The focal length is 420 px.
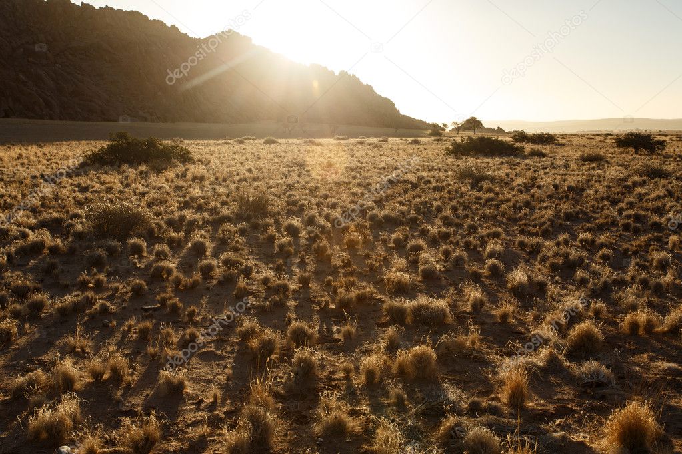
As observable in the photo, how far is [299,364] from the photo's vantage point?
277 inches

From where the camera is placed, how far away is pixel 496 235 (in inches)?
620

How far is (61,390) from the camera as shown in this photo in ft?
20.5

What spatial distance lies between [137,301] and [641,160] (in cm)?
3630

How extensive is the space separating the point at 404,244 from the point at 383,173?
55.5ft

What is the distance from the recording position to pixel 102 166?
92.0ft

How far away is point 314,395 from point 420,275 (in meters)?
6.10

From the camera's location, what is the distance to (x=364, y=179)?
2816 centimetres

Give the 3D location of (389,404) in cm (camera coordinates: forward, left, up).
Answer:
(613, -70, -261)

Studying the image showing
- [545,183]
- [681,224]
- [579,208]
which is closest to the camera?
[681,224]

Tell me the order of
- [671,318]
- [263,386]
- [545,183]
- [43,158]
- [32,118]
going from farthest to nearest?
[32,118], [43,158], [545,183], [671,318], [263,386]

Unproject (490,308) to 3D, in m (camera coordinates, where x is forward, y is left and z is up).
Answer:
(9.94, -3.55, -1.94)

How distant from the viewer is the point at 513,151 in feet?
142

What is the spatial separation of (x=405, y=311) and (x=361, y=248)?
18.3ft

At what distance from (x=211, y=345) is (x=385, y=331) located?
3.48 m

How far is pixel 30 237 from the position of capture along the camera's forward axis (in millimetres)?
12859

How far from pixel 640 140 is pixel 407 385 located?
44.9 meters

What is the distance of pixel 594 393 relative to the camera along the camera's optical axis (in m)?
6.33

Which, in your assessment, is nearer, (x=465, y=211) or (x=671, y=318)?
(x=671, y=318)

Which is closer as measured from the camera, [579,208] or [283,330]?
[283,330]

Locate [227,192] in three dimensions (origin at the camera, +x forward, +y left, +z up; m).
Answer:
(21.70, 5.88, 1.78)

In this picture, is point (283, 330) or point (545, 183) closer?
point (283, 330)

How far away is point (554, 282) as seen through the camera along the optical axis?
11383 millimetres
